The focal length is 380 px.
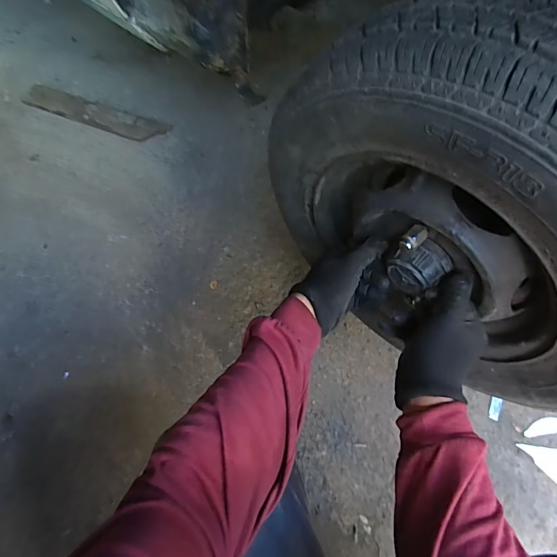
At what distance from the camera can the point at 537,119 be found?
257 millimetres

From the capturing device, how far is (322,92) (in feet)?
1.222

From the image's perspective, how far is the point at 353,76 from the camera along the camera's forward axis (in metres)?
0.339

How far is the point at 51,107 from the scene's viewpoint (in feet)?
3.784

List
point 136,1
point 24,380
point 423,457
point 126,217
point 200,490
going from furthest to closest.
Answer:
1. point 126,217
2. point 24,380
3. point 136,1
4. point 423,457
5. point 200,490

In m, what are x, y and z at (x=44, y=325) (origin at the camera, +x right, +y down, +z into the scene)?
(-0.541, 0.111, 0.861)

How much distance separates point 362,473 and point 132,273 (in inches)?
27.29

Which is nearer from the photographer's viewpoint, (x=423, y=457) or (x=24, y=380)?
(x=423, y=457)

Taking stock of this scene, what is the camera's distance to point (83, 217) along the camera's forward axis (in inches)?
38.76

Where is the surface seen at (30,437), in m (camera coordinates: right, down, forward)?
(-0.516, 0.332, 0.769)

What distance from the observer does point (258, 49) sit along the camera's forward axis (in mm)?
1203

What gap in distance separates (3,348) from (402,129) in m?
0.924

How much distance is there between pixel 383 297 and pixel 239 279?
462mm

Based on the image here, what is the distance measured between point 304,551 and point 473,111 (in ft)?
1.502

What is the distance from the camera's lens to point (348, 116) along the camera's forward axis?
1.196 feet

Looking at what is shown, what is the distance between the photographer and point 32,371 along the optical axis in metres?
0.815

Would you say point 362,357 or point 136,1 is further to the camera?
point 362,357

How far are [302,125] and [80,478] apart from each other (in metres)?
0.764

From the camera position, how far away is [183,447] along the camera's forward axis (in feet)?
1.073

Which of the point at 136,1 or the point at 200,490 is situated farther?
the point at 136,1

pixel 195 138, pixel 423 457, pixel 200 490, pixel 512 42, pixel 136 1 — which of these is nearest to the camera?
pixel 512 42

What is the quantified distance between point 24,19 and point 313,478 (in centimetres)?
173.4

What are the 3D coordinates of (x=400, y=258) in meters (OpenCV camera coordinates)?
(0.150, -0.025, 0.470)
